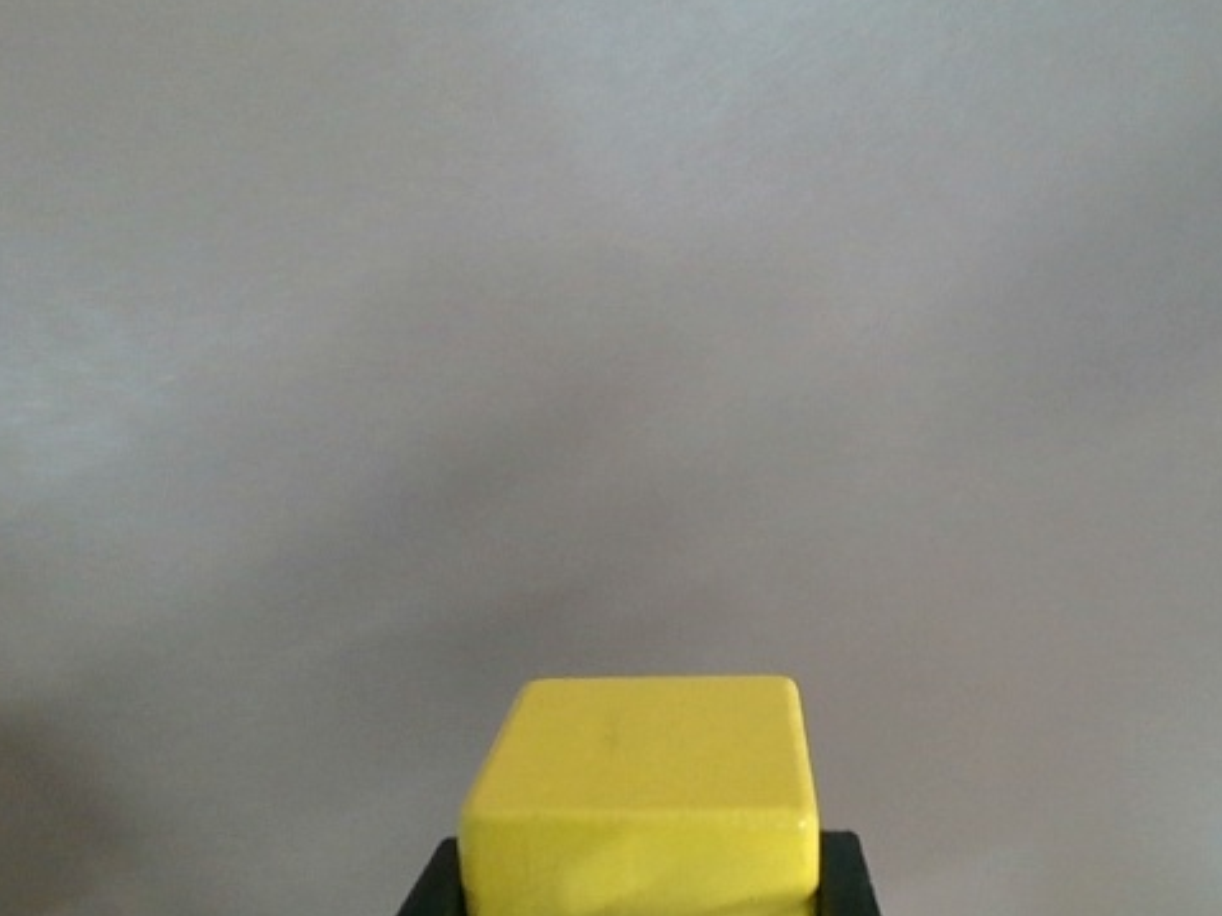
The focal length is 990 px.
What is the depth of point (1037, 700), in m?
0.397
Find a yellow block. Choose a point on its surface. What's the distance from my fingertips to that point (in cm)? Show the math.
Where the fingertips would meet: pixel (647, 881), depth ≈ 16.4 cm
Yellow block: pixel (641, 817), depth ≈ 13.3 cm
Forward = object depth - fingertip depth = 13.3 - 16.4 = -3.1 cm
Right of the fingertips ≈ 0.1 cm
Down from the fingertips ≈ -2.0 cm
Total distance = √(forward² + right² + down²) = √((-3.1)² + 0.1² + (-2.0)²) = 3.7 cm
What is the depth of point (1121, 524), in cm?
37.4
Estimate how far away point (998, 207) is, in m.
0.331
